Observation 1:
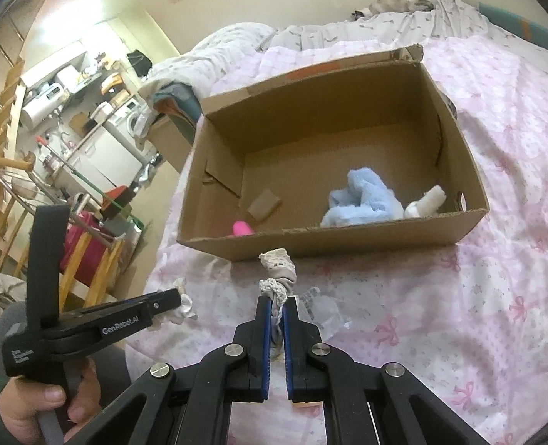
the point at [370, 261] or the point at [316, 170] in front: The point at [370, 261].
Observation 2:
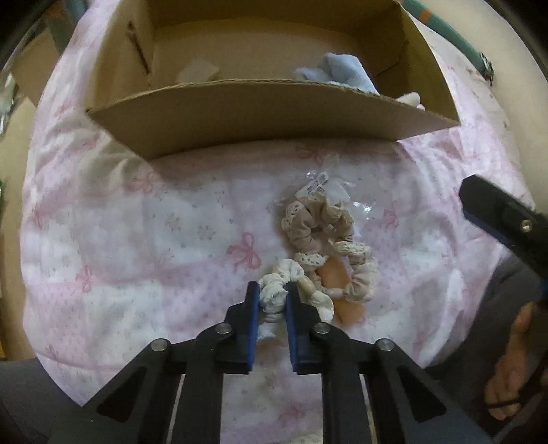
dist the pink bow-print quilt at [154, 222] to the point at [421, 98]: 11.1 inches.
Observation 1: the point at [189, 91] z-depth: 21.3 inches.
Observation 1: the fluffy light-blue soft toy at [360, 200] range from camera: 8.6 inches.
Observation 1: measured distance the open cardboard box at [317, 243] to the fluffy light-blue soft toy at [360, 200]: 2.5 inches.
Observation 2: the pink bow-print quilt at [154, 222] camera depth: 4.9 inches.
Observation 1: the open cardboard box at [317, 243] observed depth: 7.9 inches.
